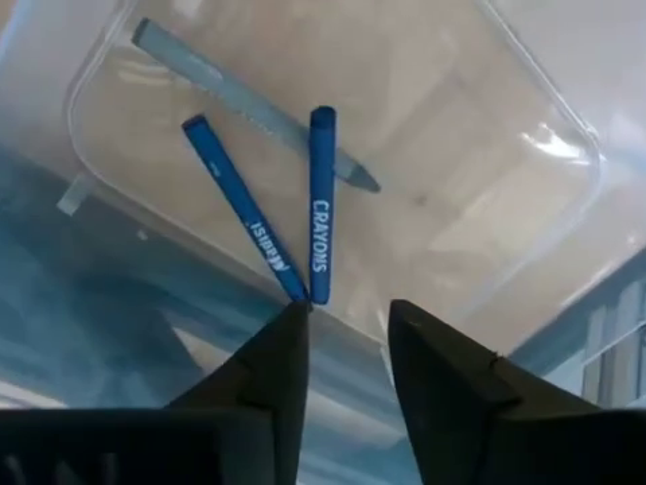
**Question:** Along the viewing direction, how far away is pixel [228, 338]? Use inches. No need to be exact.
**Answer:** About 7 in.

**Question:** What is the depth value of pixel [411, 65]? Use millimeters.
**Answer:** About 143 mm.

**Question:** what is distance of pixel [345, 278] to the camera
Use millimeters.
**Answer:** About 185 mm.

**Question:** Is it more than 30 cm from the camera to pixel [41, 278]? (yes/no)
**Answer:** No.

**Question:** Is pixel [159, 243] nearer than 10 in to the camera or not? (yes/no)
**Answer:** Yes.

